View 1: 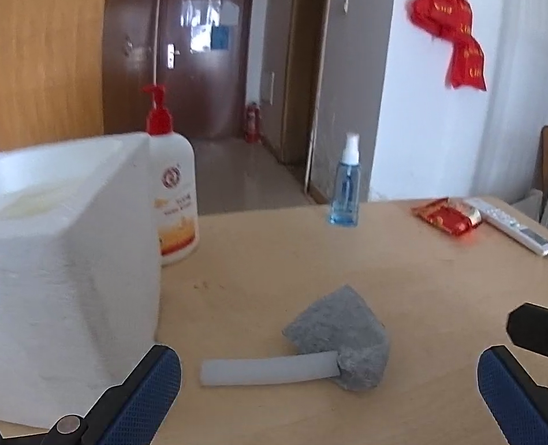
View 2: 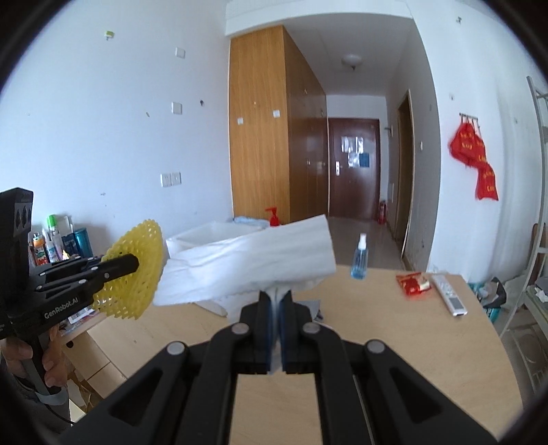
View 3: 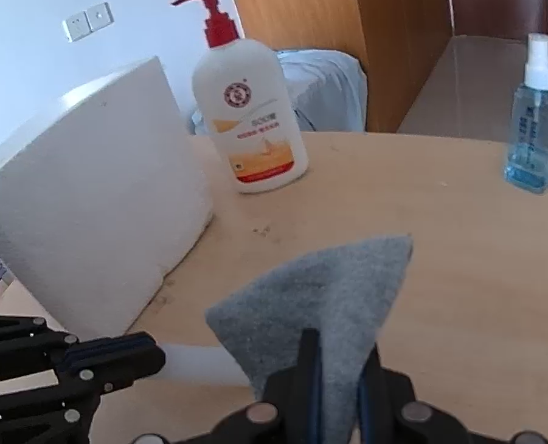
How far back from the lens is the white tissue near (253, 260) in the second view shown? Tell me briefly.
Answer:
Around 11.3 cm.
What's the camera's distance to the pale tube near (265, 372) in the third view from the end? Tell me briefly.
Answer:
Looks like 25.6 cm.
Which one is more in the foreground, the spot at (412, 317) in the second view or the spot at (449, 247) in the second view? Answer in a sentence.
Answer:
The spot at (412, 317) in the second view is nearer the lens.
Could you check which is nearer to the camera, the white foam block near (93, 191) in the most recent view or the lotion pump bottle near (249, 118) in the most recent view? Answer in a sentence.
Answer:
The white foam block sits closer.
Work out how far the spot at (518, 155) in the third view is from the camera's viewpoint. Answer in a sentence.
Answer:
The spot at (518, 155) in the third view sits about 24.8 cm away.
